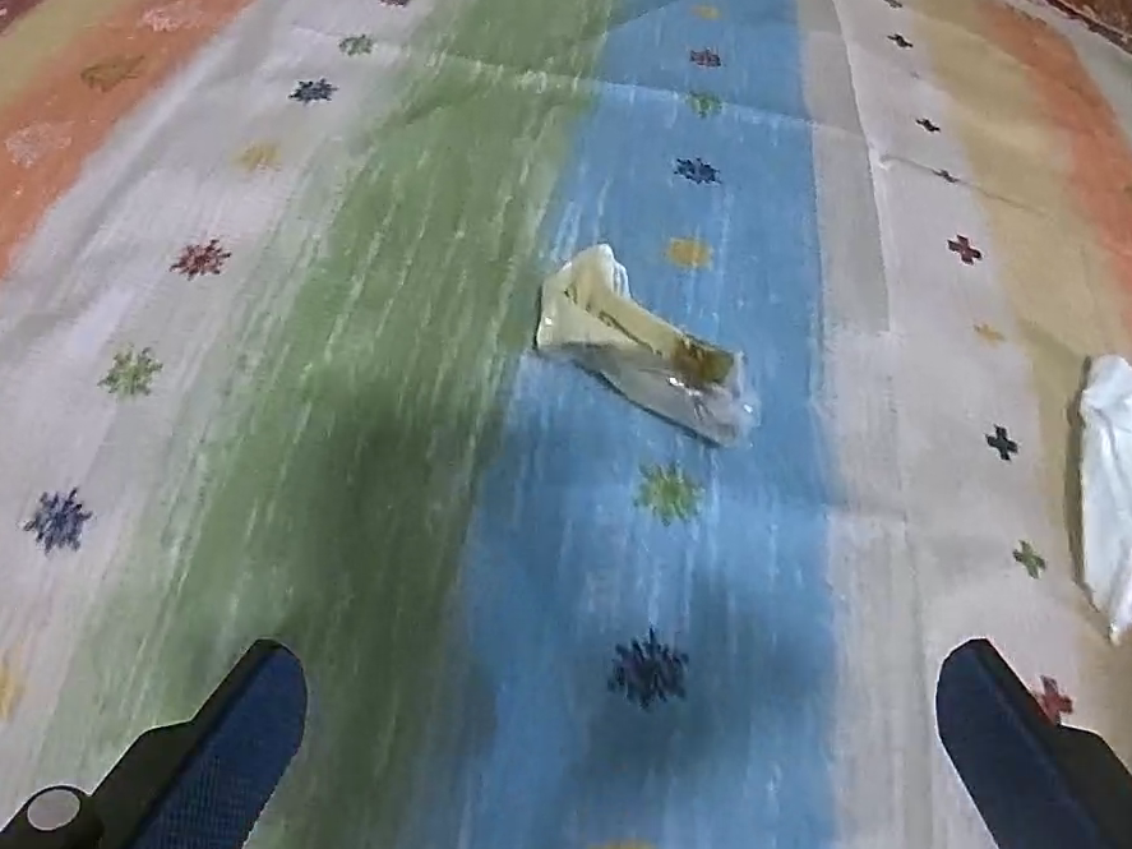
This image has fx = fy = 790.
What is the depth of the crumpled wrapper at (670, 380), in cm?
27.5
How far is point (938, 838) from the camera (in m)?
0.201
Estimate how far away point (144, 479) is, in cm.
21.8
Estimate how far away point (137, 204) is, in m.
0.280
